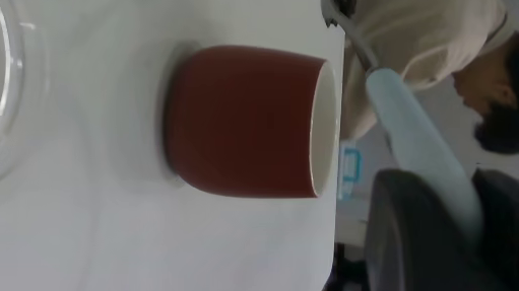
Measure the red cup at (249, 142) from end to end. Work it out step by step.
Real size ≈ 8.7 cm
Endpoints: (249, 47), (249, 197)
Size in pixels = 197 − 47 = 150 px
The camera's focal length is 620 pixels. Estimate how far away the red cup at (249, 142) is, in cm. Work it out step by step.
Depth = focal length × real size / size in pixels = 620 × 8.7 / 150 = 36.0 cm
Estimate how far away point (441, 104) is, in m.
1.371
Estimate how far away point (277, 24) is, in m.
0.581
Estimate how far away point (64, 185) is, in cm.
27.8
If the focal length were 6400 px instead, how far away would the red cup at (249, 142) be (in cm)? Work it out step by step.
Depth = focal length × real size / size in pixels = 6400 × 8.7 / 150 = 371.2 cm
